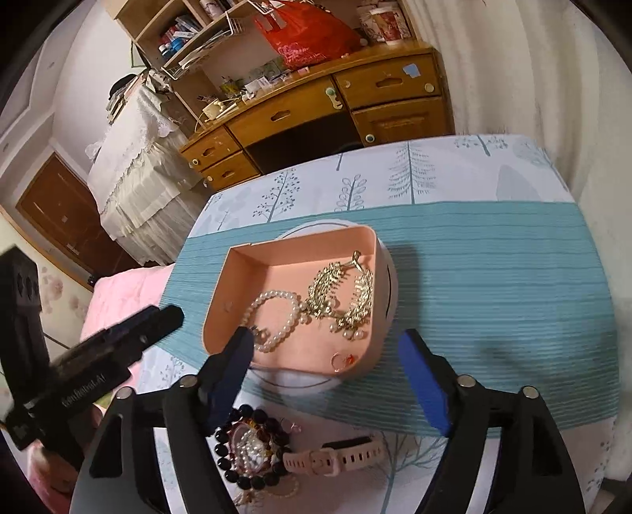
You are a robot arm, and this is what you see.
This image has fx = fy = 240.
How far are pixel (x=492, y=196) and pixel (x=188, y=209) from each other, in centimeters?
146.1 centimeters
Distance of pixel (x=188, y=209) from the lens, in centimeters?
124.4 centimeters
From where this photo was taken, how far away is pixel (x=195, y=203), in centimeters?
125.7 centimeters
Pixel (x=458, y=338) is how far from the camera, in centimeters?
16.4 centimeters
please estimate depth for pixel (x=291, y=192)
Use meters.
0.363 meters
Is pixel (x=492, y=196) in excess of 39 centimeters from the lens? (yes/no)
no
